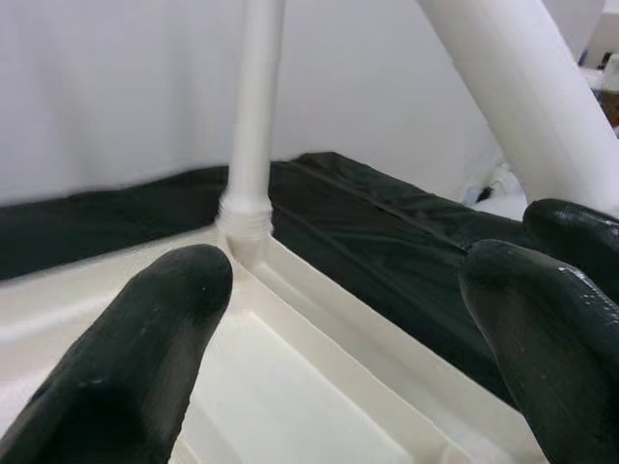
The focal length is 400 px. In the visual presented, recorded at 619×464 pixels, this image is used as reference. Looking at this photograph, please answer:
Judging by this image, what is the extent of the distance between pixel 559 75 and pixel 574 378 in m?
0.160

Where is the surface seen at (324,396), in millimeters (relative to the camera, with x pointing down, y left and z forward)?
(134, -9, 315)

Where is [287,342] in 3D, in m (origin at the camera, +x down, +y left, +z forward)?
(0.103, 0.023, 0.358)

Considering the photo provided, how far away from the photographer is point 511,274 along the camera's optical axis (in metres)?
0.080

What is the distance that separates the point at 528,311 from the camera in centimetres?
7.3

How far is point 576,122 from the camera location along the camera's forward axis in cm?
17.0

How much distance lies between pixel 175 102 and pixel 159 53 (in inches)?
2.62

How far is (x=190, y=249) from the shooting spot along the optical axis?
91 mm

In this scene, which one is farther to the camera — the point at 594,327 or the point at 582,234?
the point at 582,234

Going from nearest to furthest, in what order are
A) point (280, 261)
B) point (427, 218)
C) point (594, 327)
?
point (594, 327)
point (280, 261)
point (427, 218)

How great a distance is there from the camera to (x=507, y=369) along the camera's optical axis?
0.267ft

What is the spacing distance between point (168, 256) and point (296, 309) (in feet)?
0.937

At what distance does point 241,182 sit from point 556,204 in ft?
0.869

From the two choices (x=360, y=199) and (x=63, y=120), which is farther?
(x=360, y=199)

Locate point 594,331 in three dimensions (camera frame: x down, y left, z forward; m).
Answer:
(0.016, -0.044, 0.061)

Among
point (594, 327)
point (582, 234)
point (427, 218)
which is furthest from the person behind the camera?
point (427, 218)

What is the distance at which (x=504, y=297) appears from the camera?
8.1 cm

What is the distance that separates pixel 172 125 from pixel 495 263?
557 millimetres

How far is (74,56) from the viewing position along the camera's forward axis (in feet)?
1.478

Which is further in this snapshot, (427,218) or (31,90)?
(427,218)

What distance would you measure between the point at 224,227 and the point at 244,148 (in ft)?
0.243

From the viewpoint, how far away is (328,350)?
32.4 cm

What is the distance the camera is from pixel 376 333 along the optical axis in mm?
332
